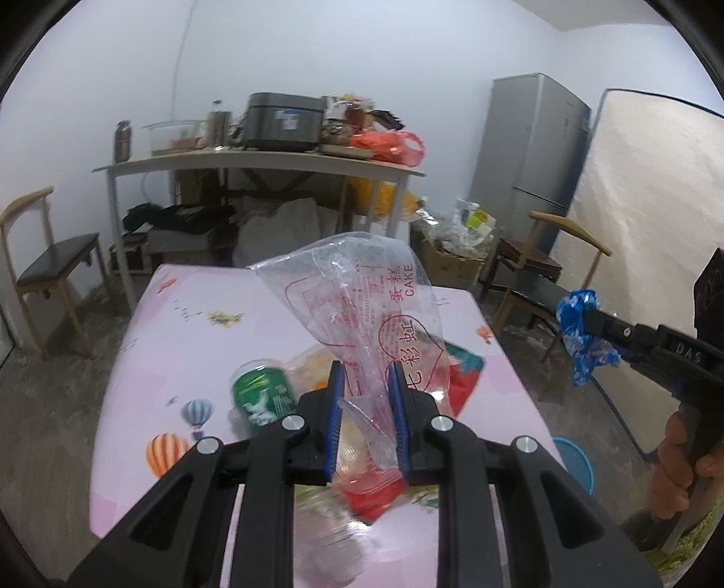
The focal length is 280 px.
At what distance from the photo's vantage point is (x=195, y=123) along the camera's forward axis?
31.71 inches

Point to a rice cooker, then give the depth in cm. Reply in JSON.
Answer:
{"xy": [283, 122], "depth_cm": 69.2}

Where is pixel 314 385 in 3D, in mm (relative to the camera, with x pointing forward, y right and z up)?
(309, -55, -94)

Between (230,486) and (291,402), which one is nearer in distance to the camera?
(230,486)

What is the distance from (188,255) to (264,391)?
100.8 centimetres

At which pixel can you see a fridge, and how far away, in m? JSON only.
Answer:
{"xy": [525, 145], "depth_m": 1.307}

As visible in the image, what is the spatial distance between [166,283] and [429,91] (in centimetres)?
209.6

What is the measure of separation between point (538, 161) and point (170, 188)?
2240mm

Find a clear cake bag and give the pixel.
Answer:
[362, 299]

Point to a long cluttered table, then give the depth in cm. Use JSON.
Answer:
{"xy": [254, 158], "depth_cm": 69.8}

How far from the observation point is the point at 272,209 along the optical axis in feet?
4.312

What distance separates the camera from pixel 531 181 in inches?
55.63

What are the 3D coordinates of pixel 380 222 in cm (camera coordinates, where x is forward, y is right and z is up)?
(167.8, 11.7, 51.0)

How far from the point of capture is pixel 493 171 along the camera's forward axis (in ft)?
5.489

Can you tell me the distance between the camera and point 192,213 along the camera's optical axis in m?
0.952

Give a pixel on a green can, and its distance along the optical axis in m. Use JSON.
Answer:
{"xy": [263, 398], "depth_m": 0.243}

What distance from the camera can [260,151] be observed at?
73.0 cm

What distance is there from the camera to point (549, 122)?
1.176m

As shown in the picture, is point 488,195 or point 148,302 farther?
point 488,195

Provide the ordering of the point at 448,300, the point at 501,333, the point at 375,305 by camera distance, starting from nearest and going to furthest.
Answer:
the point at 375,305
the point at 448,300
the point at 501,333

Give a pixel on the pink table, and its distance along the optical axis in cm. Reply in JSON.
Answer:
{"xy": [190, 317], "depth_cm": 42.0}

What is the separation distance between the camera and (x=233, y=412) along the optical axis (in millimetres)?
293

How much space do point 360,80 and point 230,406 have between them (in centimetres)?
212.5
